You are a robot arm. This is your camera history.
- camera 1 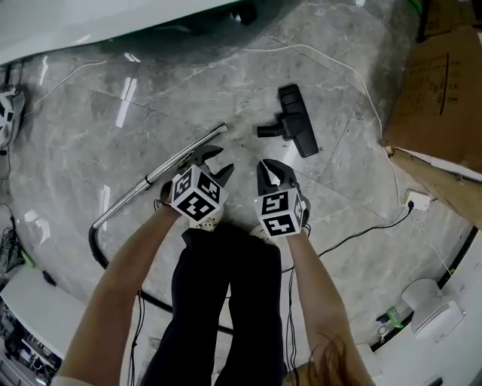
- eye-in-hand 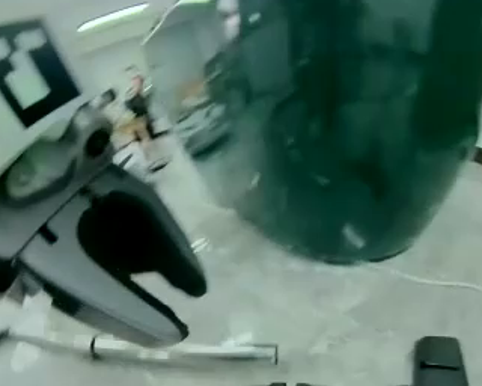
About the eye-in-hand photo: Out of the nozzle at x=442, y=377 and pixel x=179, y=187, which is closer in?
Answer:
The nozzle at x=442, y=377
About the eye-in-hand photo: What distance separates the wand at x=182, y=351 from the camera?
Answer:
342 mm
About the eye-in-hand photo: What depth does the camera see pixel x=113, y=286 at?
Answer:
107 mm
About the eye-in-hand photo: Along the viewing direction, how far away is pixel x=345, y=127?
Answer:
286 mm
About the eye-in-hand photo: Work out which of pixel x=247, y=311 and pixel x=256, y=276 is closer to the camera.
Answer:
Pixel x=247, y=311
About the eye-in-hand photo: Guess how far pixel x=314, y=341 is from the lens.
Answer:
295 mm
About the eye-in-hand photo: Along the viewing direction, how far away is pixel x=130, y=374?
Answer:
320 mm
